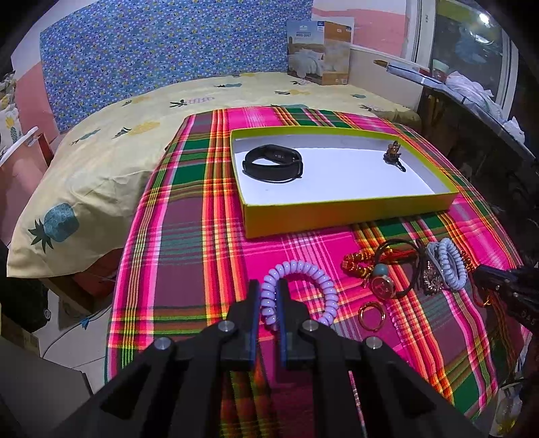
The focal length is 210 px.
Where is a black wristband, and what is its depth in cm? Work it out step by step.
Location: (289, 167)
Edges: (242, 163), (302, 163)
Span in pixels = 302 - 242 = 60 px
True span ≈ 6.4 cm
Depth = focal length × true span / span in pixels = 210 × 6.4 / 60 = 22.4 cm
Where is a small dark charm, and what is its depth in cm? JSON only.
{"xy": [391, 155], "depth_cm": 25.3}
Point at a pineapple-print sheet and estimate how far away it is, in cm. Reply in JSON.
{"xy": [101, 146], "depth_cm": 45.4}
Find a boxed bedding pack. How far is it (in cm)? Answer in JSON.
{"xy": [311, 61], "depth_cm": 107.3}
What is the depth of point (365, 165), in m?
0.251
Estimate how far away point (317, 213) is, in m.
0.155
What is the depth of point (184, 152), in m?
0.254
